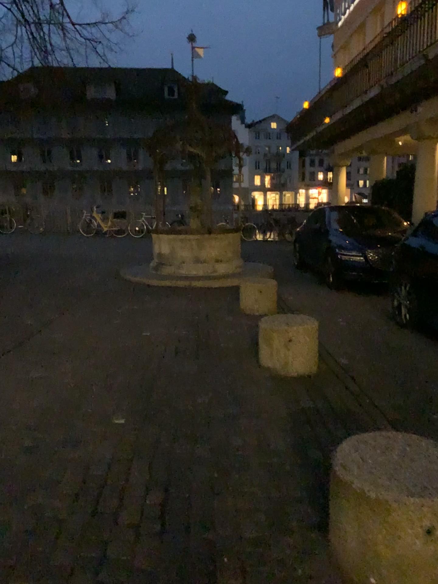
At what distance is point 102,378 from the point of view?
3678 millimetres

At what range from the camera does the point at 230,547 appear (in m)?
1.86

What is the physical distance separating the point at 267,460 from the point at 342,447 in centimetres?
80

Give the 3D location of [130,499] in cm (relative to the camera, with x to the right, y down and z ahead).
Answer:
(-39, 96, 216)

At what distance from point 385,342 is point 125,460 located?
3.15 m

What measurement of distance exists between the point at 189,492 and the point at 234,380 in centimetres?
151

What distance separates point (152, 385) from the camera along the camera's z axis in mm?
3545

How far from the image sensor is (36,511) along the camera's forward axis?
2.07m

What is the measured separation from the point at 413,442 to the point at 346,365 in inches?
90.4

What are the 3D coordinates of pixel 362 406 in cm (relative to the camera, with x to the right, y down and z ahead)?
(96, 80, 322)

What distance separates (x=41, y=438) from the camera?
8.95 ft

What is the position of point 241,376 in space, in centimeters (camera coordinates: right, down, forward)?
(19, 71, 379)

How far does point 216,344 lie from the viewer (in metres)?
4.62

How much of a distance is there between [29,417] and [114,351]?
4.56 ft

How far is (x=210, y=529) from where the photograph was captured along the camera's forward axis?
77.4 inches

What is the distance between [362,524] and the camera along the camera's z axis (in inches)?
62.8

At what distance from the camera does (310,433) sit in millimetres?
2803
